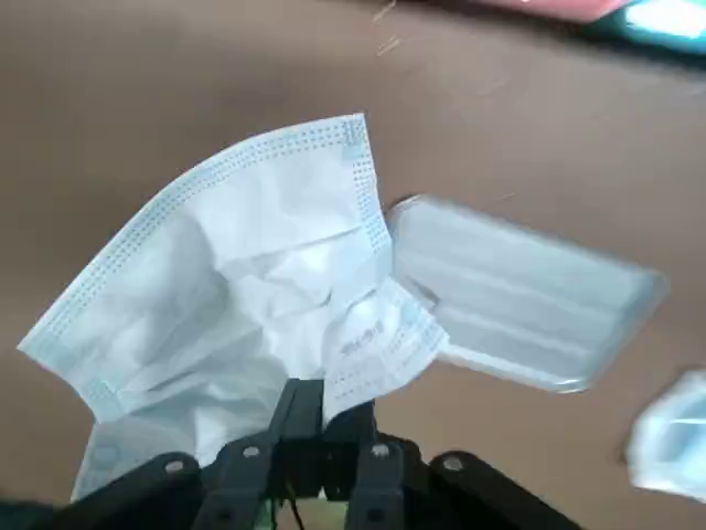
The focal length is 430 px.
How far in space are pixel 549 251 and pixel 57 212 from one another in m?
0.462

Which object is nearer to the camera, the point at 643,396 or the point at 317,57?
the point at 317,57

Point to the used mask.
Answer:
(243,286)

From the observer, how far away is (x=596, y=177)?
329 mm

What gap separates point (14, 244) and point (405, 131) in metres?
0.417

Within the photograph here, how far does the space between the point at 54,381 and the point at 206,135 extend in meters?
0.401

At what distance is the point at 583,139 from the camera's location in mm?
317

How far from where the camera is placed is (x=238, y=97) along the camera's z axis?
1.114ft

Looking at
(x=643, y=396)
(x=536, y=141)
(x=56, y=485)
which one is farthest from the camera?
(x=56, y=485)

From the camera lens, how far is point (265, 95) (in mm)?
336

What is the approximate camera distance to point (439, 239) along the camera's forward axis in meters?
0.371

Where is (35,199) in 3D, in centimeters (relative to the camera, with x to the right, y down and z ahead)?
(-31.2, -6.8, 41.2)

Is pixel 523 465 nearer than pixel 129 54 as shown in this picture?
No

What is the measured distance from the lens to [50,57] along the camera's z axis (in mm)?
346

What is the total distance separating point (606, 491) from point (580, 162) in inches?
15.46

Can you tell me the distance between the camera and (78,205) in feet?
1.338

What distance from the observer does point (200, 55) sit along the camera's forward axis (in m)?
0.328

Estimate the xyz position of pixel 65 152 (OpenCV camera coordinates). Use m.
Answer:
(-0.264, -0.106, 0.384)
